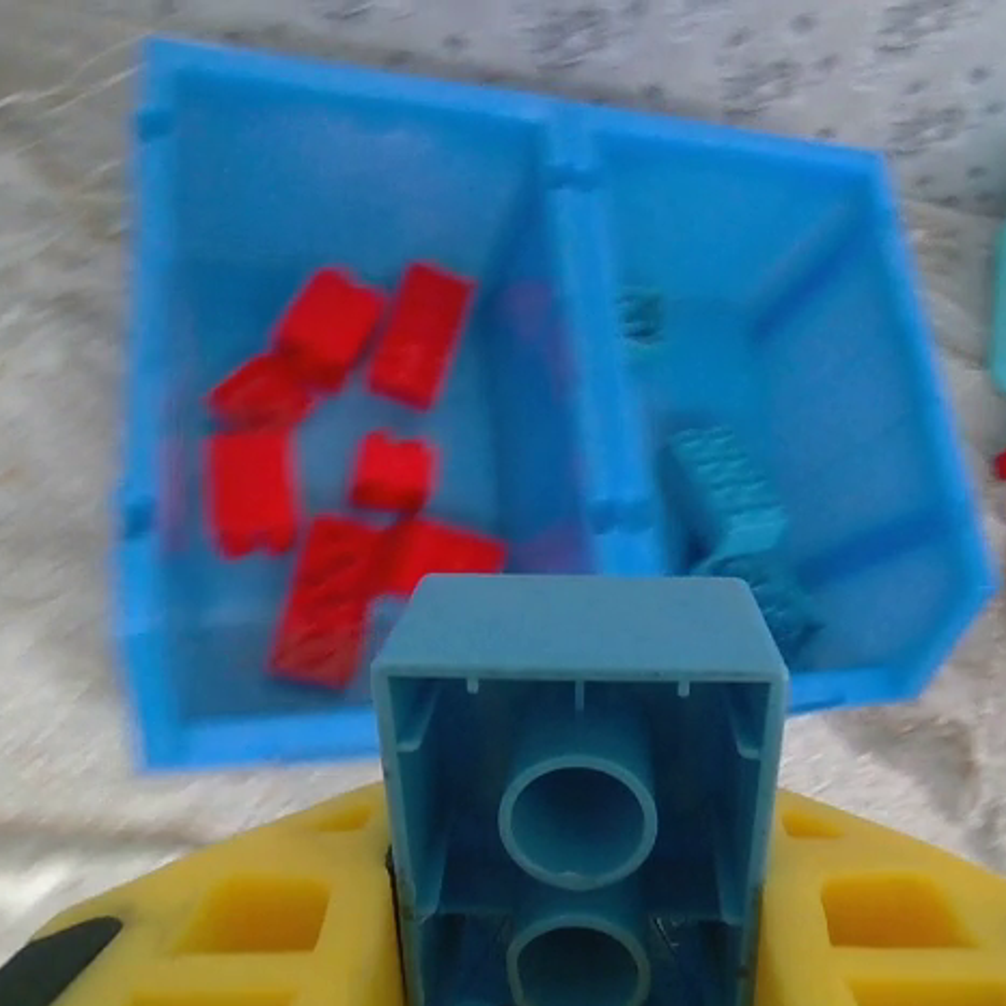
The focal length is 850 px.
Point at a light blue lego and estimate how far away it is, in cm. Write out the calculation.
Pixel: (582, 727)
Edge pixels: (390, 804), (772, 804)
Apparent size = 772 − 390 = 382 px
Real size ≈ 3.2 cm
Depth = focal length × real size / apparent size = 850 × 3.2 / 382 = 7.1 cm
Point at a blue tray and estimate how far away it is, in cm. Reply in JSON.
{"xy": [281, 166], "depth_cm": 32.7}
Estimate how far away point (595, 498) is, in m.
0.281
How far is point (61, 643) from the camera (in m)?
0.318
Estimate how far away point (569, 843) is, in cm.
7.5
